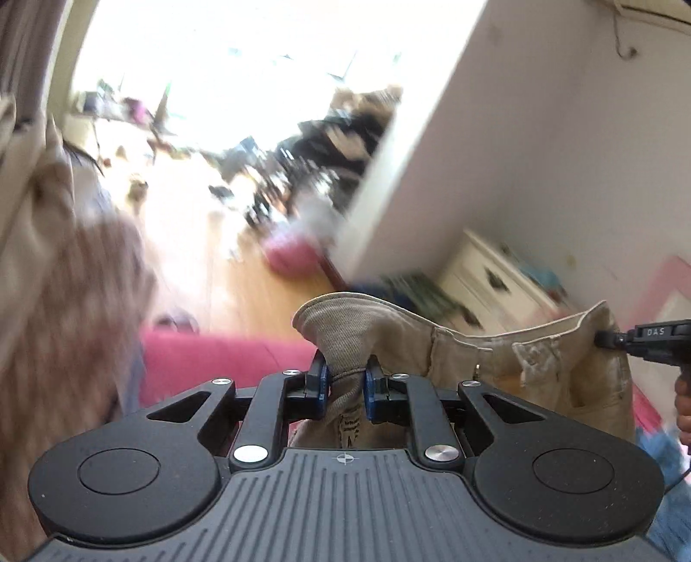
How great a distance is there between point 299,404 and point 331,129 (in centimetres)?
154.7

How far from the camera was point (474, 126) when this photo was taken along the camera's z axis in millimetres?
1188

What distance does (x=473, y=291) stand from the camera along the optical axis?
48.85 inches

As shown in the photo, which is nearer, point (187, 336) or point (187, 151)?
point (187, 336)

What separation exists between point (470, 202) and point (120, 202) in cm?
174.0

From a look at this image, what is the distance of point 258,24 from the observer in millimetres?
1912

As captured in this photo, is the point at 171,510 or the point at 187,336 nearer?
the point at 171,510

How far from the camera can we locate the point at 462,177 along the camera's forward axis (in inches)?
51.55

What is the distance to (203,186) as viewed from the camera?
1.928 meters

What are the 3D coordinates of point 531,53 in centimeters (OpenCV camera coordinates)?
(84.2, -105.0, 102.7)

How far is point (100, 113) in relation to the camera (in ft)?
3.121

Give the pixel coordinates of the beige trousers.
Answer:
(497, 359)

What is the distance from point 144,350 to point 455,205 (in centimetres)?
137.2

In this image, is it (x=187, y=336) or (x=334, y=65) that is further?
(x=334, y=65)

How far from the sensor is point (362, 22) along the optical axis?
2.102 meters

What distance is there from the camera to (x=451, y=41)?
1024mm

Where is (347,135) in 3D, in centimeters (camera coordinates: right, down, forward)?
(-0.9, -69.7, 144.0)

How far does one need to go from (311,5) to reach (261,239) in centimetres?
208.6
